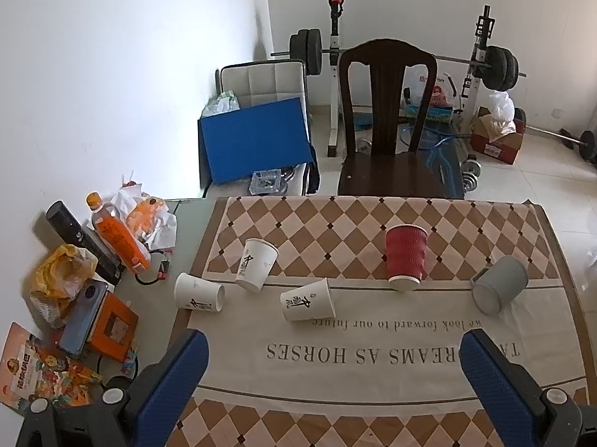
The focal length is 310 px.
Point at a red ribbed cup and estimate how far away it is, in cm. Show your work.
Pixel: (406, 257)
Edges: (403, 291), (406, 224)
Apparent span = sqrt((406 - 403)^2 + (291 - 224)^2) = 67 px
Real span: about 13.2 cm
Depth = focal length * real span / apparent span = 310 * 13.2 / 67 = 61.1 cm
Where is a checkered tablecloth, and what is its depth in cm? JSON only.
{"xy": [330, 442], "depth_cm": 42.5}
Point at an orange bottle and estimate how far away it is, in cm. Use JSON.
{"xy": [118, 232], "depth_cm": 53.0}
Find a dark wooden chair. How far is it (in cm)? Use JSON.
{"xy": [388, 123], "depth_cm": 129.7}
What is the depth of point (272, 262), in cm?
61.7
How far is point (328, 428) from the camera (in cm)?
44.1
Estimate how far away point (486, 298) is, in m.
0.535
